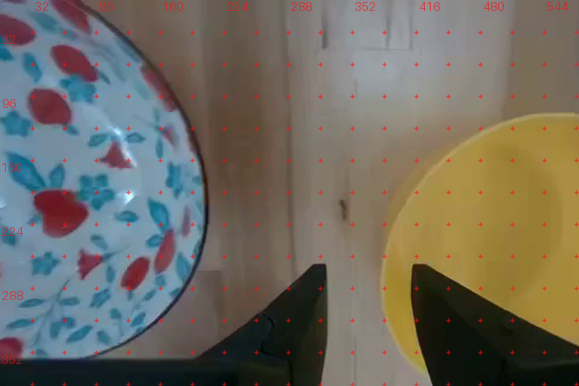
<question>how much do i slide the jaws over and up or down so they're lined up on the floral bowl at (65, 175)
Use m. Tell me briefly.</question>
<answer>Jog 0.119 m left and 0.016 m up.</answer>
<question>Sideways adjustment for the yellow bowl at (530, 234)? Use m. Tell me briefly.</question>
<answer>0.087 m right, approximately.</answer>
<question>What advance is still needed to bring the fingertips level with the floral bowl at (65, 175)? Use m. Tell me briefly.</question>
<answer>The floral bowl at (65, 175) is 0.051 m ahead.</answer>
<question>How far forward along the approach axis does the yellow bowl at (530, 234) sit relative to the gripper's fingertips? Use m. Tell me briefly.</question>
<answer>Looks like 0.076 m.</answer>
